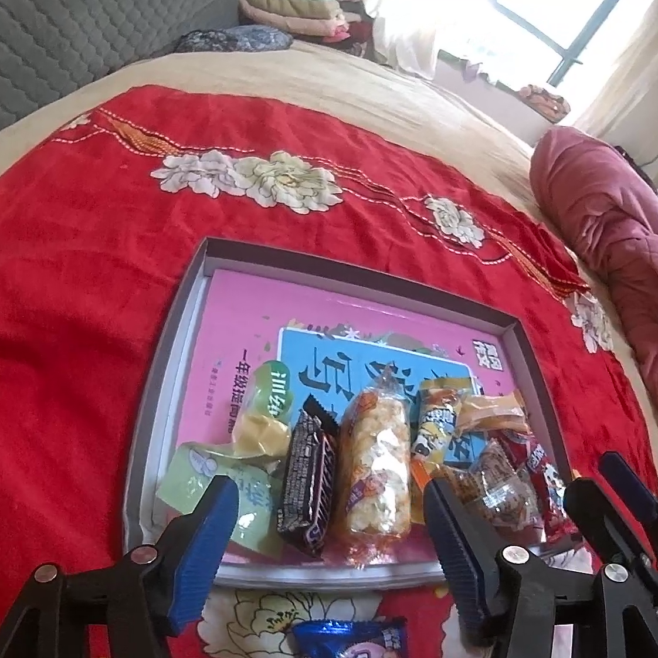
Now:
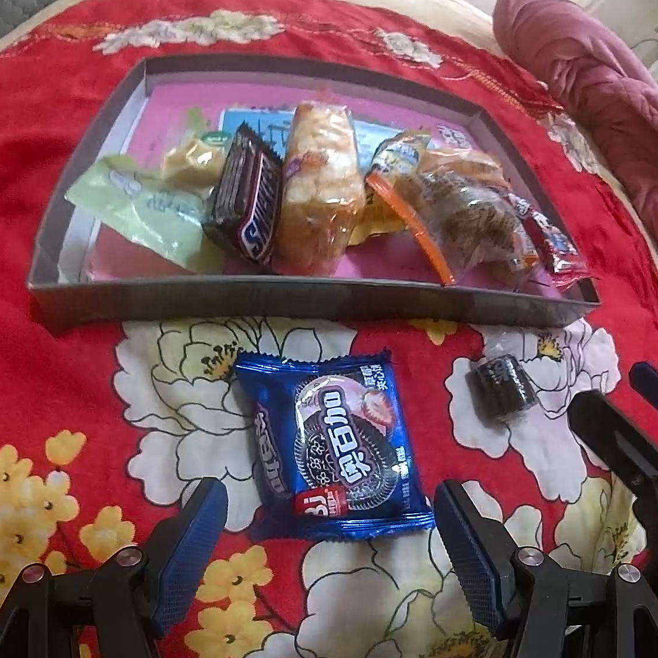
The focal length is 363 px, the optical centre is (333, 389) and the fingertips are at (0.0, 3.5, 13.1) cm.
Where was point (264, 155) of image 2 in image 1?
[325, 436]
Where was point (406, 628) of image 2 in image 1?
out of view
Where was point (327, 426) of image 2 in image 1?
out of view
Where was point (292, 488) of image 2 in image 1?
out of view
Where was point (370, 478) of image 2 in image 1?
out of view
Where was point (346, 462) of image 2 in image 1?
out of view
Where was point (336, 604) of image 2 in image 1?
out of view
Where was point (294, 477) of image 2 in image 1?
out of view
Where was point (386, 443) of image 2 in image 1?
out of view
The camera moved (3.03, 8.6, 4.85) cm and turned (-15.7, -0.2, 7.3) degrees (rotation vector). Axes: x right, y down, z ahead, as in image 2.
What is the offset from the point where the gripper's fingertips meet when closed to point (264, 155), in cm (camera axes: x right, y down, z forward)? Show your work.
Same point in image 1: (325, 436)
Lens distortion: too large to triangulate
Depth by eye: about 15.0 cm
Right of the camera: about -3.4 cm
Down from the camera: about -11.6 cm
From the fingertips = (right, down, depth) - fingertips = (-3.4, -11.6, 15.0) - (0.0, 3.5, 13.1) = (-3.4, -15.1, 1.9) cm
Between the fingers? no
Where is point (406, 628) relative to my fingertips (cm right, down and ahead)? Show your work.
Same point in image 1: out of view, so can't triangulate
Depth by eye: about 12.0 cm
Right of the camera: about 2.9 cm
Down from the camera: about 9.6 cm
From the fingertips = (right, down, depth) - fingertips = (2.9, 9.6, 12.0) - (0.0, 3.5, 13.1) = (2.9, 6.1, -1.1) cm
Between the fingers? no
